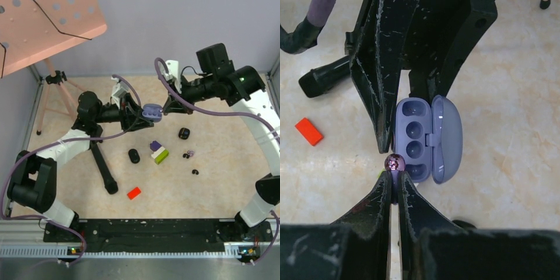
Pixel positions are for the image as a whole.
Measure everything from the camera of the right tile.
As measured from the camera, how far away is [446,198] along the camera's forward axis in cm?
47.2

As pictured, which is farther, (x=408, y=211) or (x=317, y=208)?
(x=317, y=208)

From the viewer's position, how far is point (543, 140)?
1.675 ft

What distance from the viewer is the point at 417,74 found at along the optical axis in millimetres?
221

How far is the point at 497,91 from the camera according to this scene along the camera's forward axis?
1.688ft

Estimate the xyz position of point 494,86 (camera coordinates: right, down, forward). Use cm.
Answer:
(14.8, -10.7, 51.5)

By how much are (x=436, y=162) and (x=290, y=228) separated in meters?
0.147

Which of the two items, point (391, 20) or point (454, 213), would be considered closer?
point (391, 20)

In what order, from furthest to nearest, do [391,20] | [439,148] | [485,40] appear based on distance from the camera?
[485,40]
[439,148]
[391,20]

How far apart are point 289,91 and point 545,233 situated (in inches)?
20.47

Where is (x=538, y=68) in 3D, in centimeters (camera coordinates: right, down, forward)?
(24.1, -14.7, 53.2)

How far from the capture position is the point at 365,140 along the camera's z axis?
0.470 metres

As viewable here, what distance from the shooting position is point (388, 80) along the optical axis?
174 mm

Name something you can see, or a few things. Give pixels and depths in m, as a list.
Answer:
- bud (394, 162): 0.146 m

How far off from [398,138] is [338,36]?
40.4 cm

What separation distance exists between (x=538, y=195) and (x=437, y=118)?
39.7cm

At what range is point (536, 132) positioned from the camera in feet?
1.677

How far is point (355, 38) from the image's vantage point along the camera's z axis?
0.650 feet
